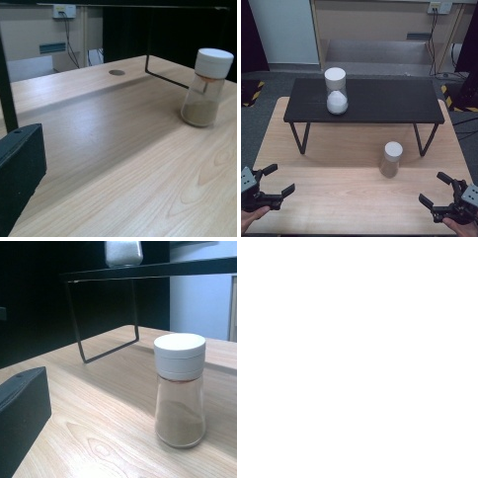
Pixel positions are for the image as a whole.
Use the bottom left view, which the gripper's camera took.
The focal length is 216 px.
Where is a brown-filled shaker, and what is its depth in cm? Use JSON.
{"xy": [180, 389], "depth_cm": 28.6}
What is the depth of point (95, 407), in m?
0.44
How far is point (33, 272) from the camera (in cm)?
131.3
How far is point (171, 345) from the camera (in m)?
0.28
